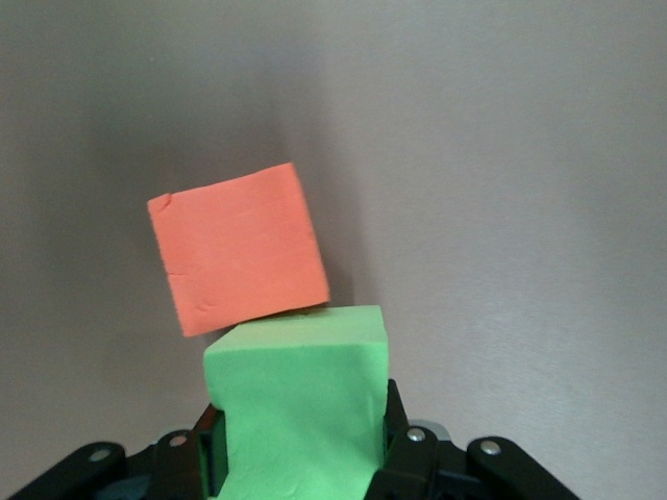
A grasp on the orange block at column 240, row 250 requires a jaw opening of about 6 cm.
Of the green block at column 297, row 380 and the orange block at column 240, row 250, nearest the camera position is the green block.
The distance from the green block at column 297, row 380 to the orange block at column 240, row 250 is 6 cm.
